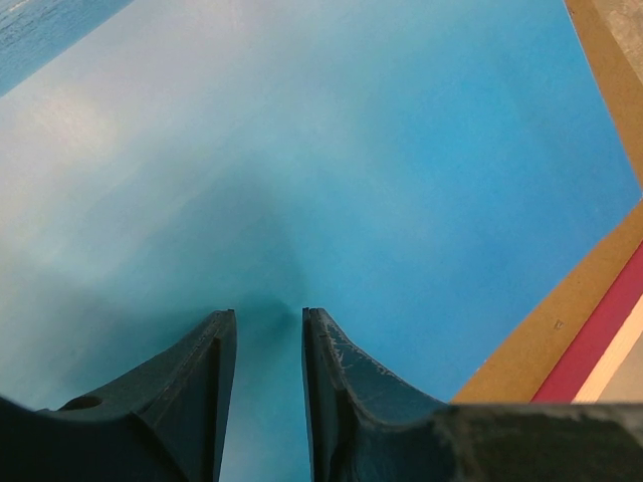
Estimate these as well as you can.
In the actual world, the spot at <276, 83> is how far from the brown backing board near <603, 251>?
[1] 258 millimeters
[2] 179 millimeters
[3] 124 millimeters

[2]

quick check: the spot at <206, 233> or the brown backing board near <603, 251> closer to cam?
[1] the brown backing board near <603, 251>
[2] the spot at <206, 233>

[2]

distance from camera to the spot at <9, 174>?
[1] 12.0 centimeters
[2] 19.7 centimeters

[1]

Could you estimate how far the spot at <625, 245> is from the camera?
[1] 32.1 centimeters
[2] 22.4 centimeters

[2]

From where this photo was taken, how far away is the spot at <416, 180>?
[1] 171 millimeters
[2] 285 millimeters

[1]

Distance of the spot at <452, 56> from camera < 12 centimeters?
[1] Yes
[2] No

[2]

